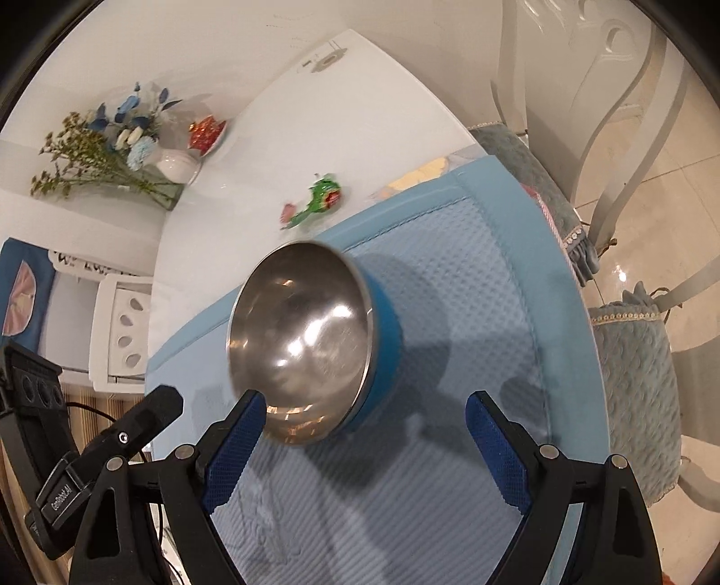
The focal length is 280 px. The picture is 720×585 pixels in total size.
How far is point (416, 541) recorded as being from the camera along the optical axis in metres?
0.14

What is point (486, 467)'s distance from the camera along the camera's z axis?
135 millimetres

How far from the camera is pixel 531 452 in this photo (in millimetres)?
67

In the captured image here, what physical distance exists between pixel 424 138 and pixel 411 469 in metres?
0.27

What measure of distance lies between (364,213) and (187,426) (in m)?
0.38

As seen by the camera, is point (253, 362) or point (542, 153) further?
point (542, 153)

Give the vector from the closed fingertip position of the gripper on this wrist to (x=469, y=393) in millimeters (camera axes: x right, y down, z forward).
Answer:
(63, 8, 21)

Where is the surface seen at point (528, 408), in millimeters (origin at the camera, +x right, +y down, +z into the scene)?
(94, 51, 130)

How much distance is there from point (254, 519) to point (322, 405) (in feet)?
0.67

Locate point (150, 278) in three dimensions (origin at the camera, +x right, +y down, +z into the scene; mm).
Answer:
(-663, -123, 680)

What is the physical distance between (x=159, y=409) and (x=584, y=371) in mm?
229

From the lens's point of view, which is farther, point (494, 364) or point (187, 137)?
point (187, 137)

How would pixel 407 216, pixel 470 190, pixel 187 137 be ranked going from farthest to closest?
1. pixel 187 137
2. pixel 407 216
3. pixel 470 190

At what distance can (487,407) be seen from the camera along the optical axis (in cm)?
9.5

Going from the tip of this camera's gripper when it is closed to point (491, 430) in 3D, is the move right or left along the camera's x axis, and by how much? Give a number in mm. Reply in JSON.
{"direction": "right", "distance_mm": 46}

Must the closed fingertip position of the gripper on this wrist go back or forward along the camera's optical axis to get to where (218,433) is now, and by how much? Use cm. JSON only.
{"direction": "back", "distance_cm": 5.2}

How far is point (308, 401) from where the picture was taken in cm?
17.1

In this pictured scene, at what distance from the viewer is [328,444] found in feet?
0.65

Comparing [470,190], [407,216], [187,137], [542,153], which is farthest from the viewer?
[187,137]

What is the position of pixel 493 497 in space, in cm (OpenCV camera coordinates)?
(8.0, 10.9, 12.8)

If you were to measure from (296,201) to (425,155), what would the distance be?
0.493ft

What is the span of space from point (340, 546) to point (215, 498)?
17.8cm

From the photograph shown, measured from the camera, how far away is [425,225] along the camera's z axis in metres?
0.18

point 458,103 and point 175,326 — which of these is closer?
point 175,326

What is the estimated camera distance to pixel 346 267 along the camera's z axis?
0.485ft

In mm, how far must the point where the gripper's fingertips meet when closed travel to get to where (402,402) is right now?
53

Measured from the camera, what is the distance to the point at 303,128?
1.056 ft
